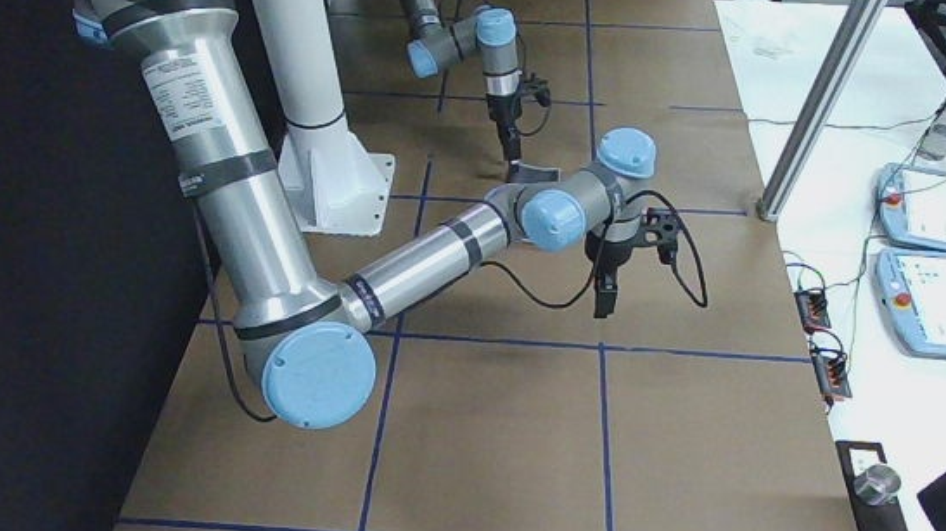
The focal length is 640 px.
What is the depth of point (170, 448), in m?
1.109
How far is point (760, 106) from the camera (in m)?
1.870
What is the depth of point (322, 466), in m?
1.092
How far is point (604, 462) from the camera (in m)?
1.096
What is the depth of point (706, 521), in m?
1.039
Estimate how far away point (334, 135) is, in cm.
130.1
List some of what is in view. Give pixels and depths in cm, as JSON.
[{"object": "aluminium frame post", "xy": [837, 76], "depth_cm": 114.2}, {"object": "silver metal cylinder", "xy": [879, 483], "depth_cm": 109.4}]
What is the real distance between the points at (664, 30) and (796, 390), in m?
1.282
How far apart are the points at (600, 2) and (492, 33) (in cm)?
94.4
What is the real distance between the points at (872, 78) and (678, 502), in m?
1.666
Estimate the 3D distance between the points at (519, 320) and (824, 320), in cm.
67.0
